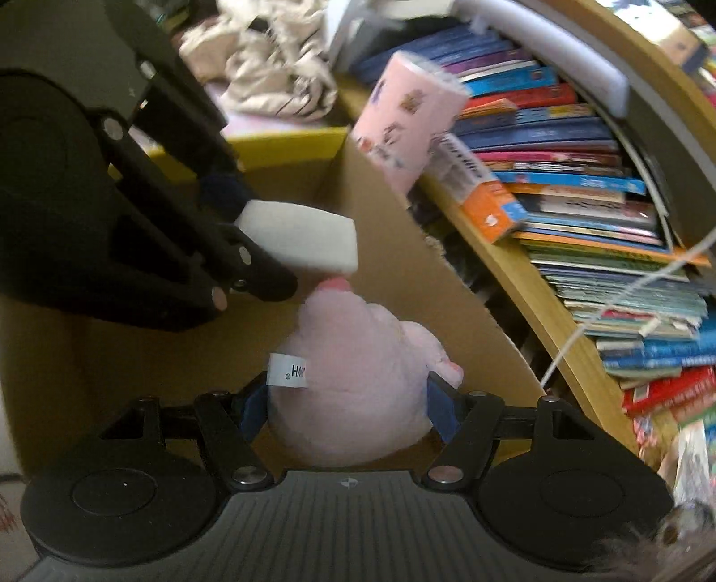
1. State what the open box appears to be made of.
It appears to be made of cardboard.
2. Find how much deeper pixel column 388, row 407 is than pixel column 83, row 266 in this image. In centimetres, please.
approx. 7 cm
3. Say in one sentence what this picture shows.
A black gripper holds a pink plush toy over an open cardboard box, with a shelf full of books in the background.
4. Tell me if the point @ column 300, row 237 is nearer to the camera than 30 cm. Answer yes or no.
yes
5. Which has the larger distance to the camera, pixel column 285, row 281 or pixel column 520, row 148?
pixel column 520, row 148
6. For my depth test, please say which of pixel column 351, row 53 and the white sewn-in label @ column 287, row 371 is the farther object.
pixel column 351, row 53
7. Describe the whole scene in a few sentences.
A black two-fingered gripper grasps a soft pink toy in front of an open brown box, while another dark mechanical arm with a pale block at its tip reaches in from the left. Behind them is a wooden shelf packed with books, along with a pink patterned cylinder and an orange and white carton. Some crumpled pale fabric lies near the top left.
